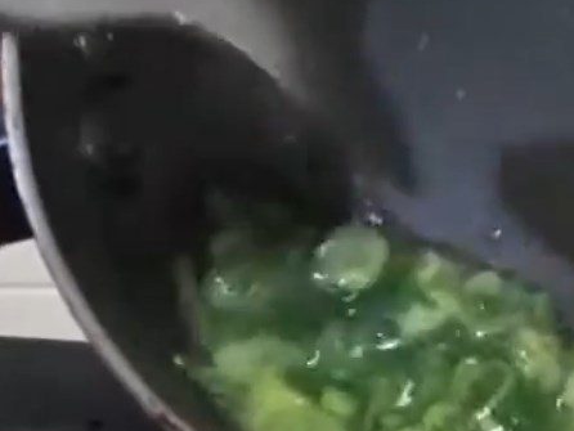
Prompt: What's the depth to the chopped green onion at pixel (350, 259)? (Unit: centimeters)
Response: 53.3 cm

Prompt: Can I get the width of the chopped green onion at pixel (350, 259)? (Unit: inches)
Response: 0.5 in

